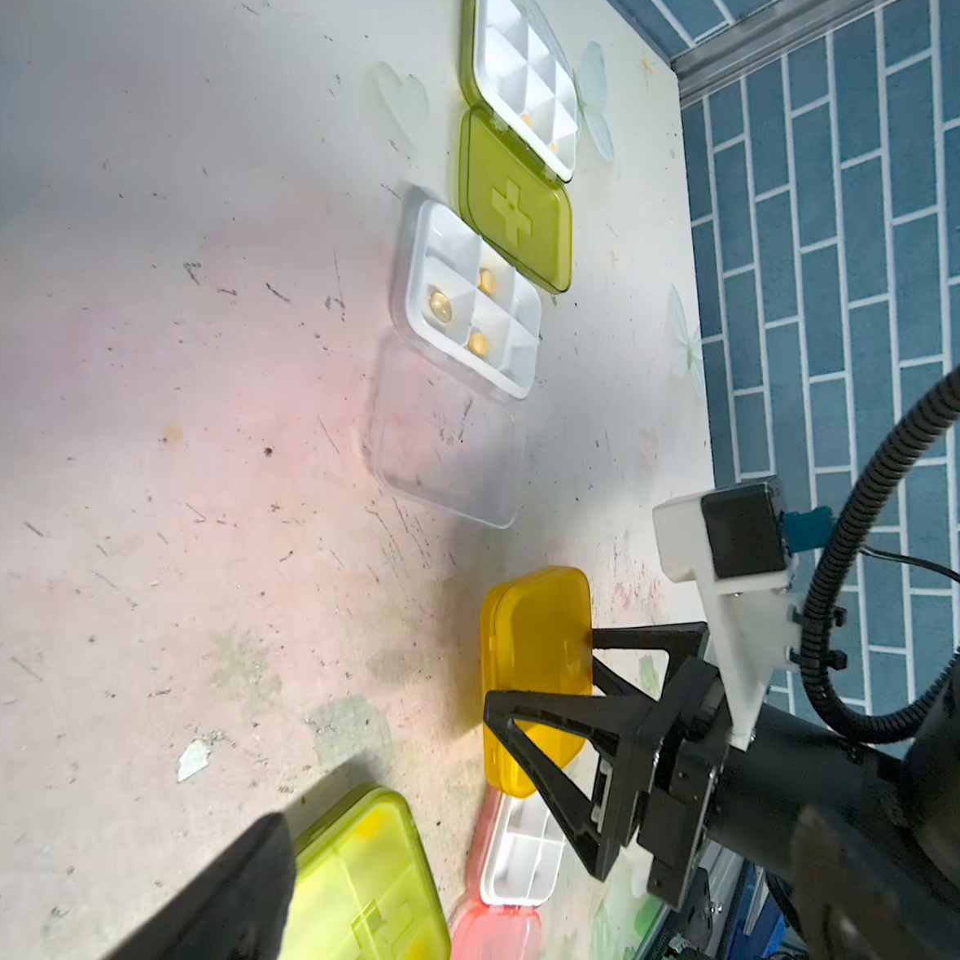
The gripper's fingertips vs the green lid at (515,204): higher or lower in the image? lower
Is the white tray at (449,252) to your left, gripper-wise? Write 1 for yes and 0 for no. 1
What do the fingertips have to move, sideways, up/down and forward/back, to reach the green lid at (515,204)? left by 1.7 cm, up by 9.1 cm and forward by 30.5 cm
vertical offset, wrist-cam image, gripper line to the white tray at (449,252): up by 7.0 cm
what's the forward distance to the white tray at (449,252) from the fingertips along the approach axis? roughly 23.7 cm
